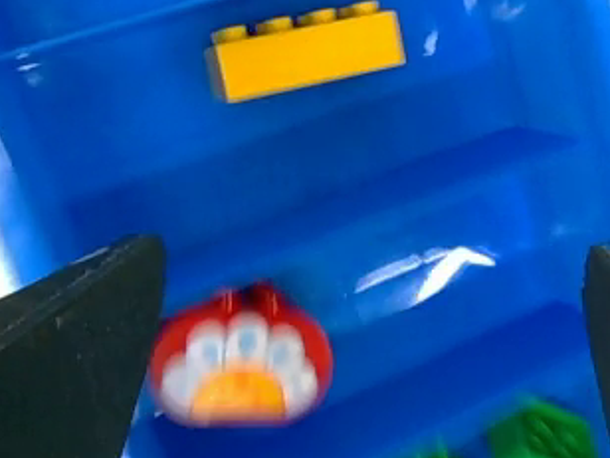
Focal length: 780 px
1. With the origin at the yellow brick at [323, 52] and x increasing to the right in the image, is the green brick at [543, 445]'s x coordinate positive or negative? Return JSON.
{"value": "positive"}
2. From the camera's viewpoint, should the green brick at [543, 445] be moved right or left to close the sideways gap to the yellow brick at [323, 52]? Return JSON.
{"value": "left"}
